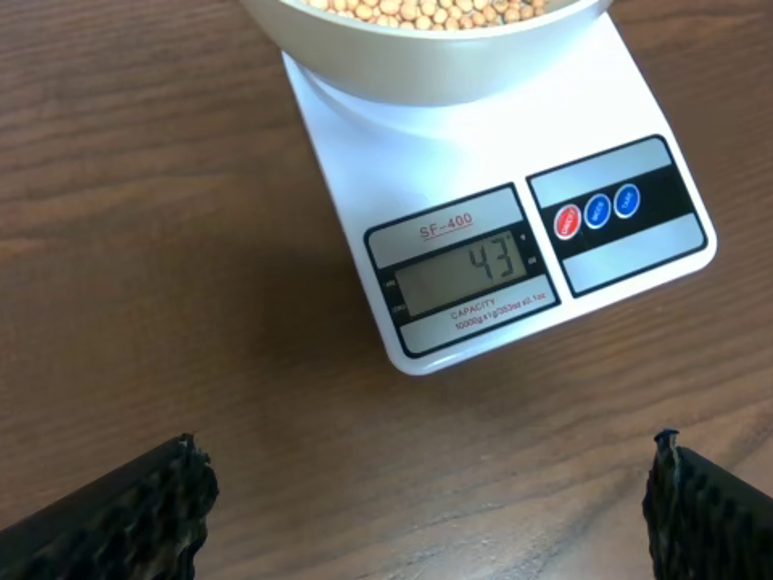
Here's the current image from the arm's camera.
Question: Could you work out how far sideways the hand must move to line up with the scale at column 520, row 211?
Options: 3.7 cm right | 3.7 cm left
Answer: 3.7 cm right

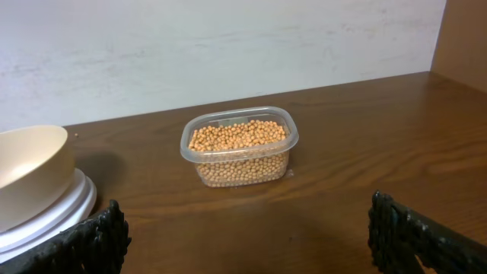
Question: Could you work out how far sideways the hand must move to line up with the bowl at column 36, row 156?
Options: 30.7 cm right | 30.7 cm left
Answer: 30.7 cm left

